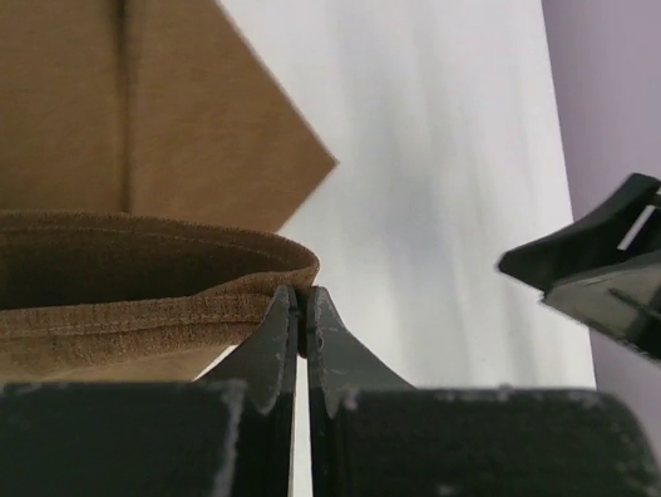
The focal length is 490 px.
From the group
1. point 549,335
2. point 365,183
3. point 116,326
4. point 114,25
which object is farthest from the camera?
point 549,335

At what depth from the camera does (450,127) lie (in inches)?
20.61

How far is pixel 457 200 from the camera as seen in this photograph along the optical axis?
52.4 centimetres

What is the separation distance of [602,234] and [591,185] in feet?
1.56

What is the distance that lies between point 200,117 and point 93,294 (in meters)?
0.18

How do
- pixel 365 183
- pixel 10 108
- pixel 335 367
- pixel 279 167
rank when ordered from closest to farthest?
1. pixel 335 367
2. pixel 10 108
3. pixel 279 167
4. pixel 365 183

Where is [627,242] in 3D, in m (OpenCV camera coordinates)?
(0.202, -0.004, 0.340)

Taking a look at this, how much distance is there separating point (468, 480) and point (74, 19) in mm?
330

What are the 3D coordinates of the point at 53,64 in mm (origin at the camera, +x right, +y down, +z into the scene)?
(-159, -105, 270)

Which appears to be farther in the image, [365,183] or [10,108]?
[365,183]

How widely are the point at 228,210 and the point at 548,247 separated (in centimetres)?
21.6

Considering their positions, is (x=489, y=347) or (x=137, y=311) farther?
(x=489, y=347)

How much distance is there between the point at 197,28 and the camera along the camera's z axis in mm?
330

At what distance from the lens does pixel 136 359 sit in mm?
161

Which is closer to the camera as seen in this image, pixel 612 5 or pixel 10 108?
pixel 10 108

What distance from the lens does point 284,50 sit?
0.38 meters

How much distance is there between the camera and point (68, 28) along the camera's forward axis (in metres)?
0.28

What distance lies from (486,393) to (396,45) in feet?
1.59

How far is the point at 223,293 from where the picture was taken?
0.533ft

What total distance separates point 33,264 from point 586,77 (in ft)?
2.56

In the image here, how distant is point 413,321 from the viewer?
469 millimetres

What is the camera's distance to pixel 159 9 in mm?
313

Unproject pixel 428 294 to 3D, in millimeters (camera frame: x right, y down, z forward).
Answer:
(95, 45, 485)
